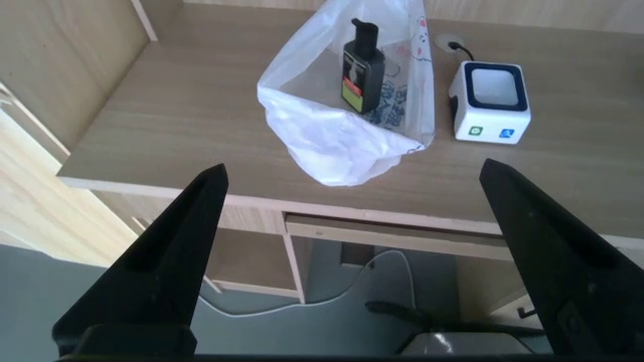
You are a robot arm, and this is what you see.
<question>Need depth of the surface at (385,79) from the camera. Use cm. Roughly is fine. Say it as you would aloud.</question>
<answer>Fifty-seven centimetres</answer>
<question>Need depth of the surface at (23,232) from the camera. Use cm. Roughly is fine. Say it as you would aloud.</question>
<answer>Eighty-seven centimetres</answer>
<question>Not the pixel distance, the real one: how far is the surface at (359,49) from the surface at (285,31), in cm? Roughly is fine. Say it as you would aloud.</question>
<answer>Twenty-eight centimetres</answer>
<question>I'd like the distance from the camera to the surface at (263,26). Use cm. Roughly is fine. Say it as you would aloud.</question>
<answer>Sixty-eight centimetres</answer>
<question>Does the surface at (34,311) or the surface at (359,49) sit farther from the camera?</question>
<answer>The surface at (34,311)</answer>
<question>Estimate how far from the lens the surface at (149,163) is. Use cm. Roughly is fine. Say it as you would aloud.</question>
<answer>Forty-eight centimetres</answer>
<question>How far from the camera would you say the surface at (285,31) is, in cm? Roughly is fine. Say it as you would aloud.</question>
<answer>Sixty-seven centimetres</answer>
